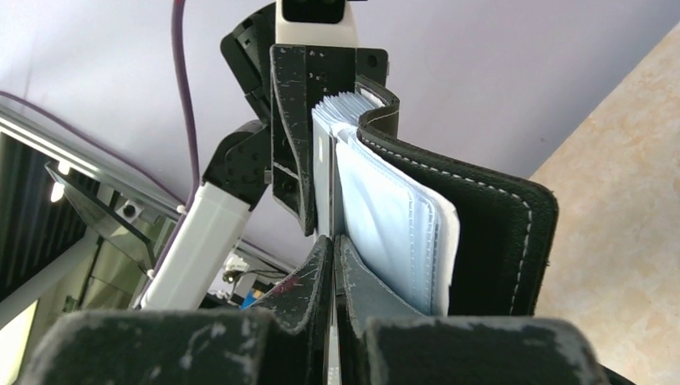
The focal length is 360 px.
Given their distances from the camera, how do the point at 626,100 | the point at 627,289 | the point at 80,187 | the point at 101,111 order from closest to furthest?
the point at 627,289 < the point at 626,100 < the point at 80,187 < the point at 101,111

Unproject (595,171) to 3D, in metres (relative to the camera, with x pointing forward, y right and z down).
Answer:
(0.472, 0.341, -0.028)

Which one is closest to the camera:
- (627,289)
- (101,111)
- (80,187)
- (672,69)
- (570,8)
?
(627,289)

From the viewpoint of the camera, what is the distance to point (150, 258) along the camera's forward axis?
0.662 meters

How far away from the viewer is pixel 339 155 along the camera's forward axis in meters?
0.125

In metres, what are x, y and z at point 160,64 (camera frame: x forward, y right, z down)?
(0.622, -0.310, -0.221)

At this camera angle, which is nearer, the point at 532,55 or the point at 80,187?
the point at 532,55

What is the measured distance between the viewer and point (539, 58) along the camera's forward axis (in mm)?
557

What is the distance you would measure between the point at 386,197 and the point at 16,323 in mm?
4816

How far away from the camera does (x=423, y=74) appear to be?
1.943 feet

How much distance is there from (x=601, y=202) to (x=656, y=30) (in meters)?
0.297

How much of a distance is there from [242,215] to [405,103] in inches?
14.93

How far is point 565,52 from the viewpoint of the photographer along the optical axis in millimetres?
549

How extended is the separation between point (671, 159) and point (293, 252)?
628 mm

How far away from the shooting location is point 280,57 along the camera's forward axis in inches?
8.69

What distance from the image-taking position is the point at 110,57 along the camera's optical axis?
2.057ft

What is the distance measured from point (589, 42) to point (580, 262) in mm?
345

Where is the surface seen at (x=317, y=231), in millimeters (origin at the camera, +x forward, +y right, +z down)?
(184, -11, 20)

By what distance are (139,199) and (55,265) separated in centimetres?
412.8

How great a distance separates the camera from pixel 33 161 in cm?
275.1

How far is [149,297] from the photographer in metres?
0.390

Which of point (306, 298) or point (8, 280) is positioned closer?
point (306, 298)

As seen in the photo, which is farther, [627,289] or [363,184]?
[627,289]
